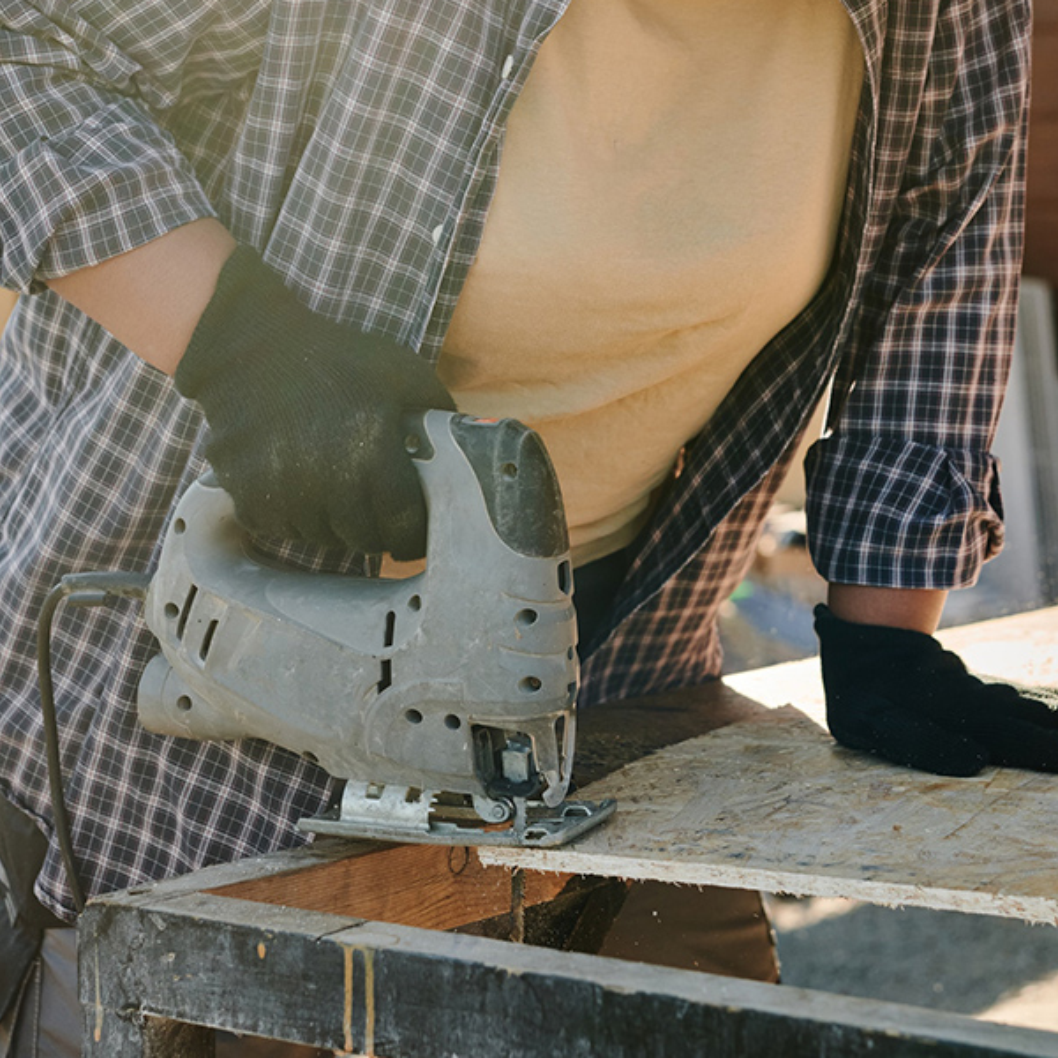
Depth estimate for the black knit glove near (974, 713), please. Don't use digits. Forty-eight inches
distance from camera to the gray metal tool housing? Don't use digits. Forty-two inches
